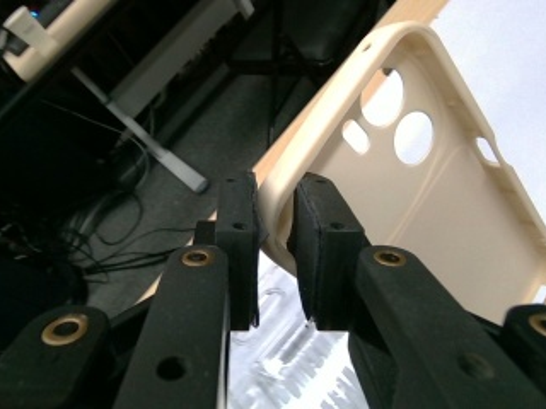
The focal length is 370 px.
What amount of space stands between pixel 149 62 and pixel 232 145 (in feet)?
1.62

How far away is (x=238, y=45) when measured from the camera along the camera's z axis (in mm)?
1102

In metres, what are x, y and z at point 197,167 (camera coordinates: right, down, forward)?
(-0.324, -0.156, 1.559)

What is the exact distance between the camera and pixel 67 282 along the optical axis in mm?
1391

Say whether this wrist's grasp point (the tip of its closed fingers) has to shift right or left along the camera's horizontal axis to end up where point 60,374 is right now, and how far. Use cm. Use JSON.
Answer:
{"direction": "left", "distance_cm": 3.3}

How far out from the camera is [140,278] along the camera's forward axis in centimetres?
137.9

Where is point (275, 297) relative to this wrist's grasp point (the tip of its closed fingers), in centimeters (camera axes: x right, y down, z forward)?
(-0.1, 8.7, 24.5)

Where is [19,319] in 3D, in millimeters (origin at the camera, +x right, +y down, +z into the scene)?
(-894, 407, 1244)

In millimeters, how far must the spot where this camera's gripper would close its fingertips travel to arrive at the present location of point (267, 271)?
273

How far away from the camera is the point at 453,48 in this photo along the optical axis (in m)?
0.42

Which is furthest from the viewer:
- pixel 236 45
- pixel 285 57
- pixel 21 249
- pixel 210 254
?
pixel 21 249

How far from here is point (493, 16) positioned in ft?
1.39

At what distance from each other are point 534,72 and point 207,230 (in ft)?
1.30

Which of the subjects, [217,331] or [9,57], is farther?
[9,57]

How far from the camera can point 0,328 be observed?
3.928 feet

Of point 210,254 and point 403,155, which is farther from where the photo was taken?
point 403,155

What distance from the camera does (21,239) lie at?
61.15 inches

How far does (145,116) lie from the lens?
1668 mm

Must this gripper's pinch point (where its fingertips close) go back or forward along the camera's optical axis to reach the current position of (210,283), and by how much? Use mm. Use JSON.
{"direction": "back", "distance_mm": 44}

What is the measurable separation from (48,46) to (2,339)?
0.97 meters

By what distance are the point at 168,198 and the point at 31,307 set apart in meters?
0.64

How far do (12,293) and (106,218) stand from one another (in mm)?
517

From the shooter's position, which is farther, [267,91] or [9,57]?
[267,91]

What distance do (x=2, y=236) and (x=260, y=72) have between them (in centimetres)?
129.5

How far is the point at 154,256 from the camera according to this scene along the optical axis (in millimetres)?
1406

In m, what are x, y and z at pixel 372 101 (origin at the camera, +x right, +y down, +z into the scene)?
(0.115, -0.120, 0.437)

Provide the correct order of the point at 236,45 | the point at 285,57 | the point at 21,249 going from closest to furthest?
the point at 285,57 < the point at 236,45 < the point at 21,249
